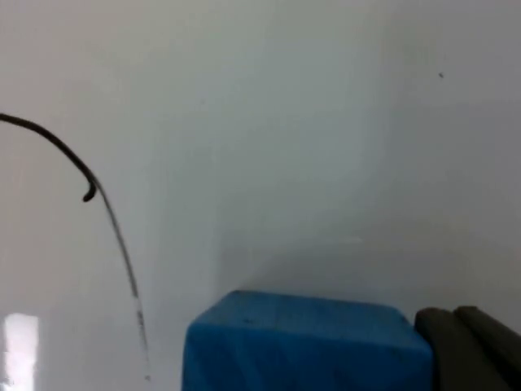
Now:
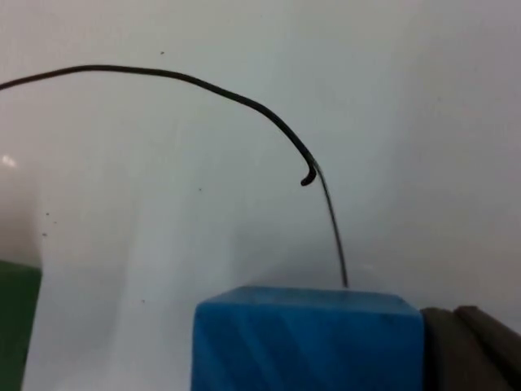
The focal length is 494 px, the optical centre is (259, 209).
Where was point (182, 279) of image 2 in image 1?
out of view
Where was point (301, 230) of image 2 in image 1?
[86, 246]
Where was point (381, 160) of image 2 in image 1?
[154, 169]
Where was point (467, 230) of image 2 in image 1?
[240, 229]
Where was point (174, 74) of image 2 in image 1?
out of view
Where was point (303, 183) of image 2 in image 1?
[85, 199]
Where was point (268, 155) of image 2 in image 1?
[47, 175]
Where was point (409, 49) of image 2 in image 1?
[168, 54]
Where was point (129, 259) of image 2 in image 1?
out of view
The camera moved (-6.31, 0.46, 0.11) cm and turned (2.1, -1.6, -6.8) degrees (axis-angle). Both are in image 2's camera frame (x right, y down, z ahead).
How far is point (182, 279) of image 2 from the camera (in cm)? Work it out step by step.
Match in image 1: out of view, so can't triangulate
Depth by eye ~ 15.8 cm
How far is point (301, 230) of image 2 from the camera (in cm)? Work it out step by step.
Match in image 1: (86, 246)
Lens distortion: small
Corrected for the turn = (86, 246) rotated by (-2.1, 1.6, 6.8) degrees = (97, 244)
Parallax in x = 97 - 301 = -204 px
Pixels from centre = 97 - 259 = -162 px
Depth = (focal length * move right - pixels from centre * move ahead) / parallax = (494 * (-6.31) - (-162) * 0.11) / (-204) = (-3117.14 - (-17.82)) / (-204) = -3099.32 / (-204) = 15.2 cm
